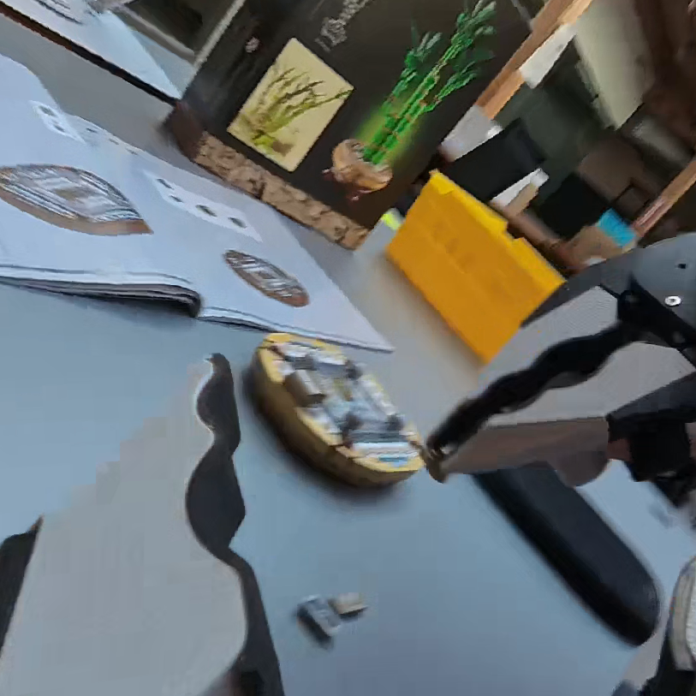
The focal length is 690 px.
Distance from camera: which is greater, the yellow bin located at 466,270 or the Lego box located at 359,83? Tell me briefly.
It's the yellow bin.

Which object lies further away from the lens, point 146,656 or point 419,116? Tell me briefly.
Looks like point 419,116.

Of point 23,607 and point 633,623, is the latter farther from the camera?
Yes.

At what distance from the camera does point 519,663 appear? Tell me briefly.
Maybe 303 mm.

Depth of point 513,396 from the viewer? Tell me briefly.
About 271 mm from the camera.

Camera-to-point 691,503 range? Tell me briefly.
Close to 1105 mm.

